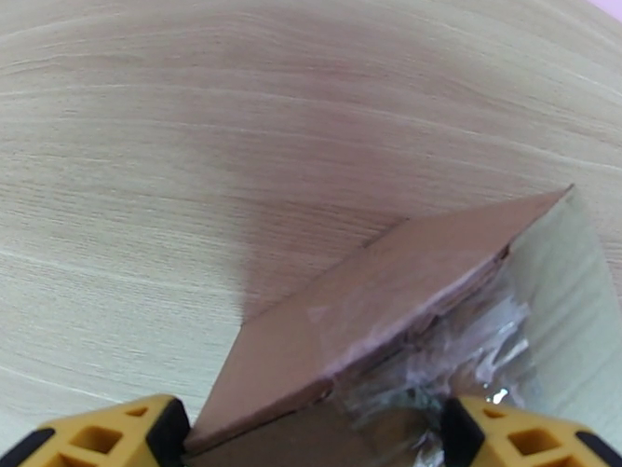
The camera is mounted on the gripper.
[request] How far would my fingertips travel in a straight line to get to the box located at 283,429?
[reply] About 0.6 inches from the box located at 283,429.
